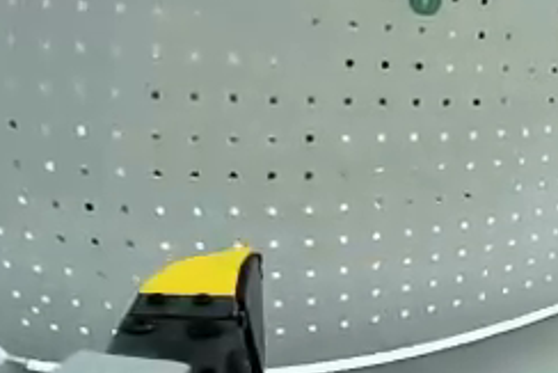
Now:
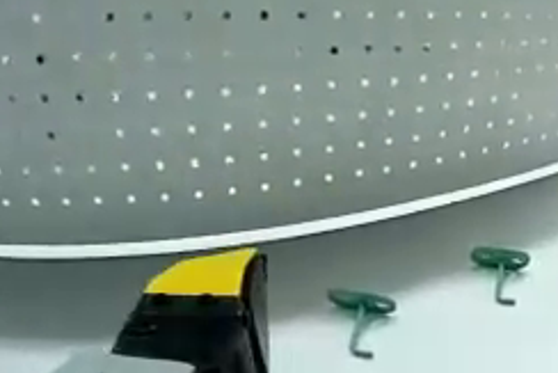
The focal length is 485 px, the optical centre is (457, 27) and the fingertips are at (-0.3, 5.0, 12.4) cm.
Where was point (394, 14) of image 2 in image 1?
[434, 167]
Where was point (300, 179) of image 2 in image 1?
[347, 320]
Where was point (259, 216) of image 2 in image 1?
[304, 350]
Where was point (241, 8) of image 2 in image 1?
[285, 168]
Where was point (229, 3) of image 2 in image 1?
[273, 164]
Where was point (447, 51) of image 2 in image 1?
[487, 197]
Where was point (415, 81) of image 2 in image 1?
[456, 227]
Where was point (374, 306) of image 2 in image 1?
out of view
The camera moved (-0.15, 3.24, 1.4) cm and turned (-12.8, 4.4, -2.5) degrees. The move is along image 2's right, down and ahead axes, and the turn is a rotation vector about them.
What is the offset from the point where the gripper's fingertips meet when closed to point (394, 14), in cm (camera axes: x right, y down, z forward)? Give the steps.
Match in image 1: (434, 167)
Lens distortion: too large to triangulate
Depth by eye ≈ 35.2 cm
Right of the camera = (x - centre x) × depth / focal length = (394 - 457) × 35.2 / 485 = -4.6 cm
Down from the camera = (y - centre y) × depth / focal length = (14 - 27) × 35.2 / 485 = -0.9 cm
From the fingertips = (right, down, depth) - fingertips = (-4.6, -0.9, 35.2) - (-0.3, 5.0, 12.4) = (-4.3, -5.9, 22.8) cm
Would the fingertips close on that exact spot? no
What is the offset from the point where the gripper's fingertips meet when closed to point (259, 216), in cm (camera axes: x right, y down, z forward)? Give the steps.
Match in image 1: (304, 350)
Lens distortion: too large to triangulate
Depth by eye ≈ 32.7 cm
Right of the camera ≈ -15.0 cm
Down from the camera ≈ 14.3 cm
From the fingertips = (right, down, depth) - fingertips = (-15.0, 14.3, 32.7) - (-0.3, 5.0, 12.4) = (-14.7, 9.3, 20.3) cm
Would the fingertips close on that exact spot? no
